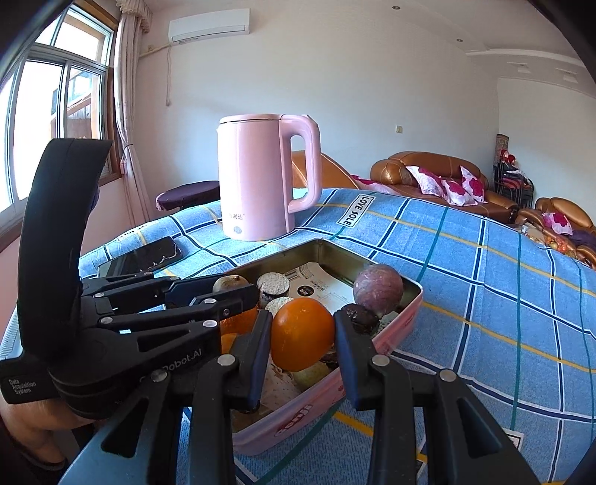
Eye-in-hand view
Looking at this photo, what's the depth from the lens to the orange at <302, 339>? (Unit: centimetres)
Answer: 10.2 cm
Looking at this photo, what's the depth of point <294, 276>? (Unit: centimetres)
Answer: 27.9 cm
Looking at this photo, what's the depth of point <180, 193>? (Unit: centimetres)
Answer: 163.2 cm
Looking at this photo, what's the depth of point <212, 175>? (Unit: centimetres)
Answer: 203.0 cm
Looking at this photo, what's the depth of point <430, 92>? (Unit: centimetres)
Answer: 204.0 cm
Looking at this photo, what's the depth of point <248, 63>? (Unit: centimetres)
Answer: 157.4 cm
